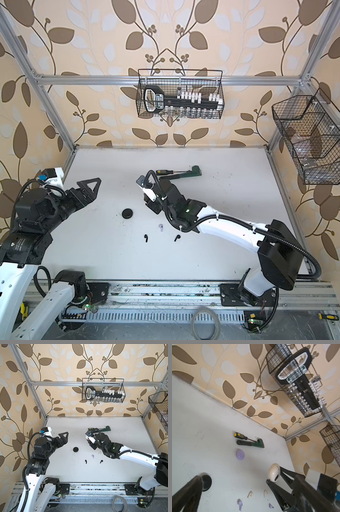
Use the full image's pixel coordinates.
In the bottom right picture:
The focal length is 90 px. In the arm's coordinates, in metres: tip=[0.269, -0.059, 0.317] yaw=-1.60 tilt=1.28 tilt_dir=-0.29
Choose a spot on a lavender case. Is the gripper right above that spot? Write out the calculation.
Lavender case: pixel (240, 454)
Spot straight below the gripper: (177, 505)
Error right in the picture ≈ 0.193 m
Error up in the picture ≈ 0.201 m
Picture right, in the arm's axes = (cos(yaw), sin(yaw)) = (cos(-1.60), sin(-1.60)) = (-0.029, -1.000)
Picture up, in the arm's axes = (-sin(yaw), cos(yaw)) = (1.000, -0.029)
Move = error right × picture right + error up × picture up = 0.193 × (-0.029, -1.000) + 0.201 × (1.000, -0.029) = (0.195, -0.199) m
New position = tip + move = (0.269, -0.059) + (0.195, -0.199) = (0.464, -0.258) m
Length of the move = √(0.195² + (-0.199)²) = 0.279 m
Lined up (within 0.02 m)? 0.279 ≥ 0.02, so no
